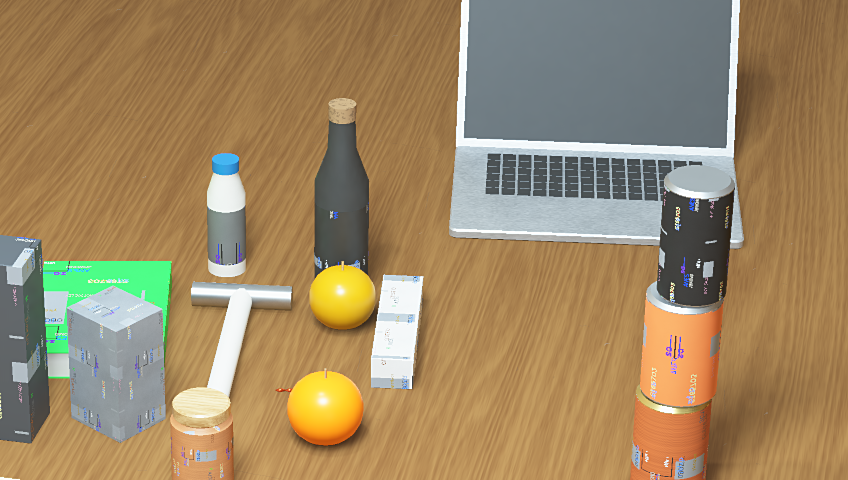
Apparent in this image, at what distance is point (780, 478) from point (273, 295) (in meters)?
0.613

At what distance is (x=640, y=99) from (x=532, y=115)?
135 mm

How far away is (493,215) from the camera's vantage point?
314.5 cm

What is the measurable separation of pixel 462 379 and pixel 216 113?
2.379 feet

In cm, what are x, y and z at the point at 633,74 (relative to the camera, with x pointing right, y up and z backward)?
(25.9, 20.4, -330.6)

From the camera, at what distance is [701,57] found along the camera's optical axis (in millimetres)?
3303

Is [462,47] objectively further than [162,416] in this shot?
Yes

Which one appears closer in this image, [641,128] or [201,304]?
[201,304]

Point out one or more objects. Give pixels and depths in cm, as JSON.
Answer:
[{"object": "bottle", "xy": [226, 218], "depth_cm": 298.6}, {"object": "hammer", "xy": [236, 320], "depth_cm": 288.1}]

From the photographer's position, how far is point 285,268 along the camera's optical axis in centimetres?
304.2

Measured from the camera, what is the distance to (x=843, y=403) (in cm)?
280.2

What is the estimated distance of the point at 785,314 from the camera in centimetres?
297.0

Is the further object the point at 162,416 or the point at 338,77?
the point at 338,77

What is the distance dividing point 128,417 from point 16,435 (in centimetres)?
11.4

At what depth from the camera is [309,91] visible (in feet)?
11.405

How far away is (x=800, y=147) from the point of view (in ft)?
11.011

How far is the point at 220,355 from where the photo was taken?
9.234ft

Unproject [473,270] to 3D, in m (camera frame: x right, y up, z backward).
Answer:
(0.056, -0.035, -3.047)
